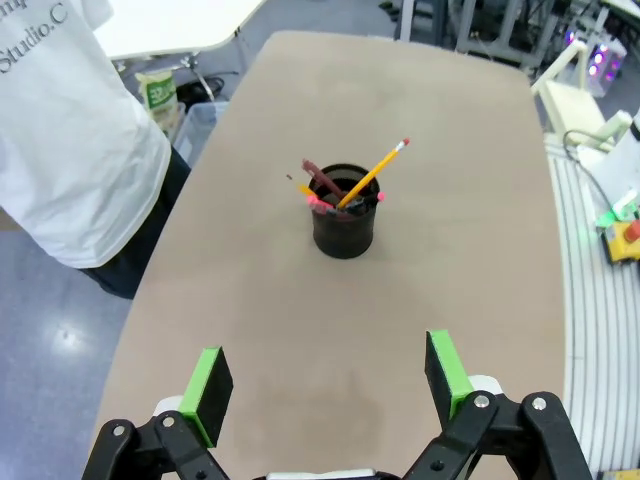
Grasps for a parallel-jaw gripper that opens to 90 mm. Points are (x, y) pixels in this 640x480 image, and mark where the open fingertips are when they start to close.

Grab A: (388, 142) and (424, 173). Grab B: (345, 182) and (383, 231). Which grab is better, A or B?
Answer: B

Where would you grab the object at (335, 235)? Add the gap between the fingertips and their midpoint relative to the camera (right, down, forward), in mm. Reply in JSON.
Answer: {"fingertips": [[346, 187], [378, 220]], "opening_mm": 59, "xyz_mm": [46, -50, 418]}

